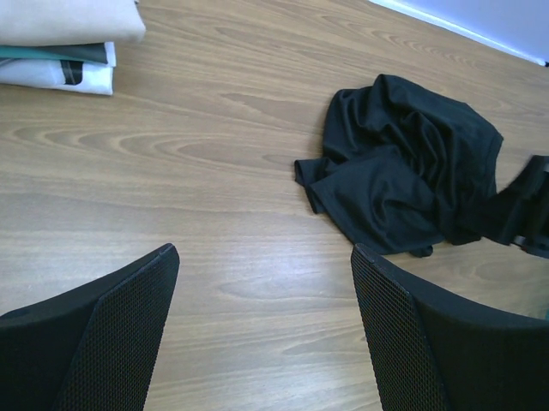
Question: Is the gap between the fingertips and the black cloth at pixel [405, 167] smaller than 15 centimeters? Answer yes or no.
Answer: No.

